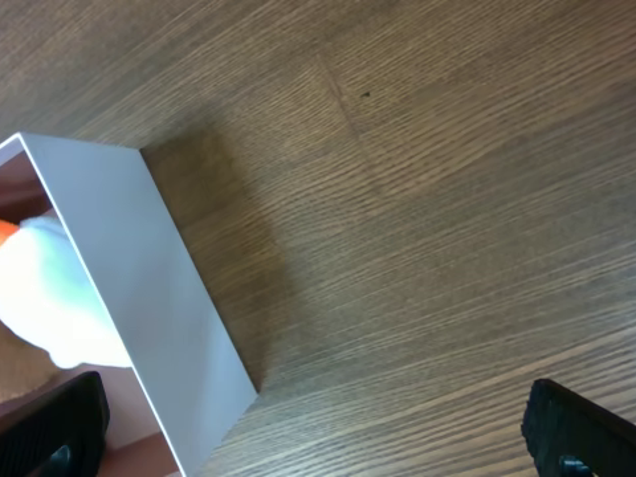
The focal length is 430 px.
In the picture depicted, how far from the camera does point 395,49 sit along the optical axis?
0.250 m

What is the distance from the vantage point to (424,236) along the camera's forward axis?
0.257 metres

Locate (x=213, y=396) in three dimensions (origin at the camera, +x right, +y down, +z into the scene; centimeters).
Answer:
(-6.1, 9.4, 25.5)

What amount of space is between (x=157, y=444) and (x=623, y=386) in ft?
0.976

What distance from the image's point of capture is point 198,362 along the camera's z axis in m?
0.254

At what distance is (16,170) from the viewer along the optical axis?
240 millimetres

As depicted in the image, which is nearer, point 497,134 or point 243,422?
point 497,134

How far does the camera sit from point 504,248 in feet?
0.809

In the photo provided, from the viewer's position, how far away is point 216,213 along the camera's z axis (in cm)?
29.0

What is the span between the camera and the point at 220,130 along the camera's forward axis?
283 millimetres

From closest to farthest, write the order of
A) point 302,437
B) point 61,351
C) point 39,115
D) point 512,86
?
point 512,86 < point 61,351 < point 302,437 < point 39,115

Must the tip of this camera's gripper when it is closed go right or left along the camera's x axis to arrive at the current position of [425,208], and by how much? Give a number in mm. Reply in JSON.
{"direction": "right", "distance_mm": 63}

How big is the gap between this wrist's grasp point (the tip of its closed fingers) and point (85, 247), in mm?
169

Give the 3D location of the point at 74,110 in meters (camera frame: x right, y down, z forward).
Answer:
(-0.175, -0.092, 0.310)

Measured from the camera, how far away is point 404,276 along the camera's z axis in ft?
0.862

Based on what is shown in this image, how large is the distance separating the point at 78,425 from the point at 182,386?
15.8 centimetres

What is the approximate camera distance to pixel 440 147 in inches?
9.83

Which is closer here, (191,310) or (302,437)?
(191,310)

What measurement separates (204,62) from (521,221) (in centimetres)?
22.1

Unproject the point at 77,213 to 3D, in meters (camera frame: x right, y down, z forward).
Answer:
(-0.123, -0.013, 0.220)

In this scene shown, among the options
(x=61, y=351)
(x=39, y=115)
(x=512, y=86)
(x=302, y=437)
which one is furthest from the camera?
(x=39, y=115)

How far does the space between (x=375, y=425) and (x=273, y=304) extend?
0.337 ft

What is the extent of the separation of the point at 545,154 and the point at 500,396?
0.144m

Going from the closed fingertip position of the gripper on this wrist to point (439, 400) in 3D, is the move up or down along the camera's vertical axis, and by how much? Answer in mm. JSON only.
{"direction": "down", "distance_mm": 66}

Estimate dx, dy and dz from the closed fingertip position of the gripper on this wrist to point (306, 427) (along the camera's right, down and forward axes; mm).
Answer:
(-8, 93, 195)

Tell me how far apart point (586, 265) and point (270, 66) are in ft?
0.723

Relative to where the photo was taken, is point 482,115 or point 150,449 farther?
point 150,449
